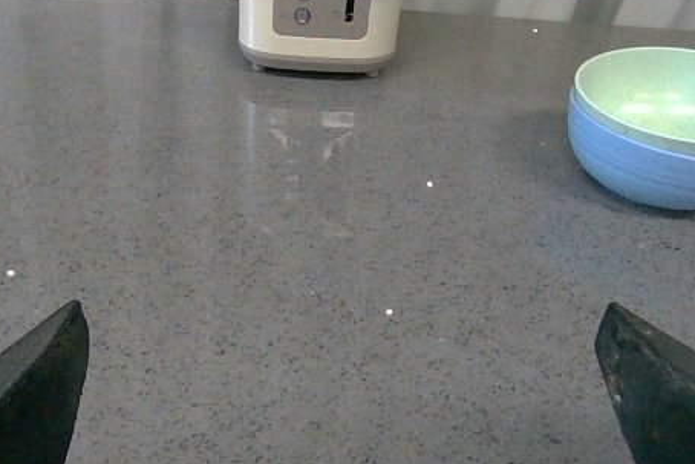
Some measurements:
depth of the blue bowl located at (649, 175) -> About 37.4 cm.
My fingers vs the blue bowl: how far apart, left to right? -> Right by 22.0 cm.
